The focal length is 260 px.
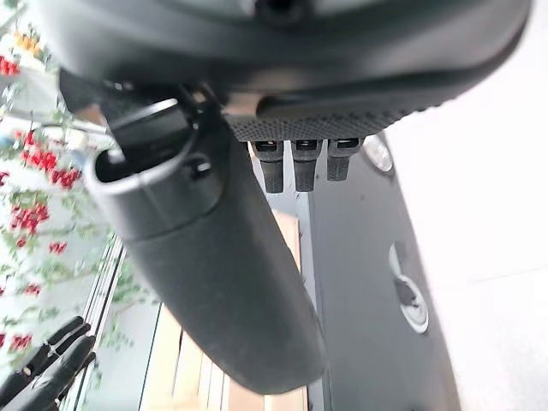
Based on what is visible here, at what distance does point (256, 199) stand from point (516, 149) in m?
0.76

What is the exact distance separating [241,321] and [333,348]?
1.350 feet

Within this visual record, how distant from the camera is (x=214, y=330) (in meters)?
0.07

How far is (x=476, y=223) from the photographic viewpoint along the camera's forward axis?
592 millimetres

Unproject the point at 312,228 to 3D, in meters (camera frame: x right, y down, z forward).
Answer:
(0.079, 0.030, 0.514)

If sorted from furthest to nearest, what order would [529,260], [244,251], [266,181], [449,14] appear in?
[529,260]
[266,181]
[244,251]
[449,14]

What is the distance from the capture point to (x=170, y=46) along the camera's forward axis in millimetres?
43

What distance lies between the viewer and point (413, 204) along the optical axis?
28.83 inches

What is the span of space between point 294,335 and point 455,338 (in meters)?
0.66

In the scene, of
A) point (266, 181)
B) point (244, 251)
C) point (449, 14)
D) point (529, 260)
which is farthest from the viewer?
point (529, 260)

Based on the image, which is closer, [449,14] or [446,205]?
[449,14]

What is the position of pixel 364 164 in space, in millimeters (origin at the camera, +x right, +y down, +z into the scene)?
(276, -146, 772)

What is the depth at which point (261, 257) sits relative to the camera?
7.1 centimetres

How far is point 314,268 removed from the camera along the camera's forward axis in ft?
1.55

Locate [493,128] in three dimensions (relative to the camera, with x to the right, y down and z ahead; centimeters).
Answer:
(53.9, -20.5, 62.0)

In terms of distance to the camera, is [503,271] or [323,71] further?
[503,271]

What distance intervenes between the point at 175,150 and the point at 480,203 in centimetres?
74.4

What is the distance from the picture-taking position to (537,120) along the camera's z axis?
0.55m

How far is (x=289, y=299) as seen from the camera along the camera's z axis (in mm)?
82

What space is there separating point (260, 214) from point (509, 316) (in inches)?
26.26

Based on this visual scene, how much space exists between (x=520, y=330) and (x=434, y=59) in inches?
26.27

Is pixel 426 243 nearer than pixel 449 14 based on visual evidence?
No

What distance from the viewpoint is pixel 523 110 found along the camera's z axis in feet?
1.88
